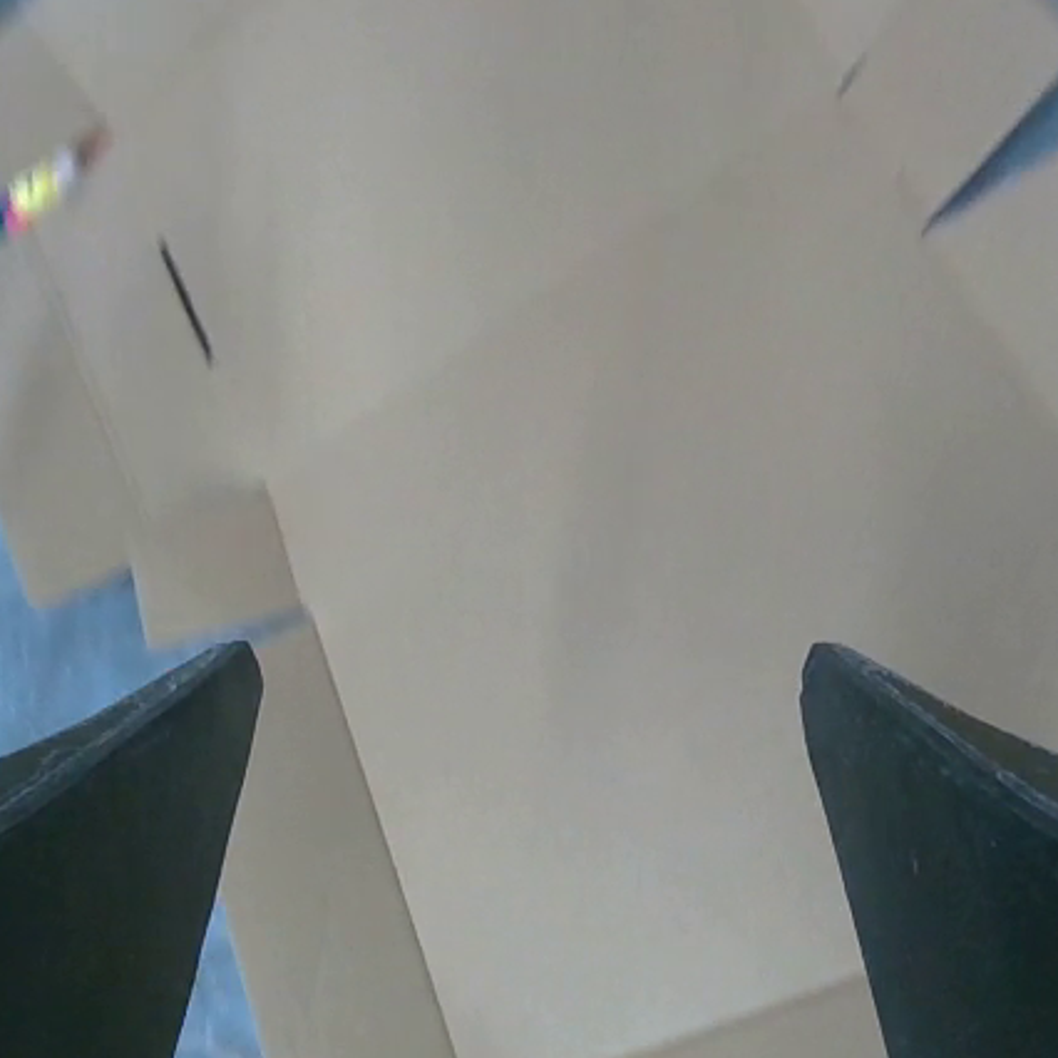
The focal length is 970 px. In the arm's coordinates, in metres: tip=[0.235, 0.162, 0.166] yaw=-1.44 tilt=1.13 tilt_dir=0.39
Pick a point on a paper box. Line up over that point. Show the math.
Paper box: at (512, 254)
Going straight down, the gripper lands at: (783, 696)
Gap right in the image ≈ -0.090 m
Gap up in the image ≈ 0.160 m
Image right, in the arm's axes = (cos(yaw), sin(yaw)) = (cos(-1.44), sin(-1.44)) = (0.130, -0.991)
Image up, in the arm's axes = (-sin(yaw), cos(yaw)) = (0.991, 0.130)
Move = gap right × image right + gap up × image up = -0.090 × (0.130, -0.991) + 0.160 × (0.991, 0.130) = (0.147, 0.110) m
New position = tip + move = (0.235, 0.162) + (0.147, 0.110) = (0.382, 0.272) m
Length of the move = √(0.147² + 0.110²) = 0.184 m
Lined up already (within 0.02 m)? 0.184 ≥ 0.02, so no
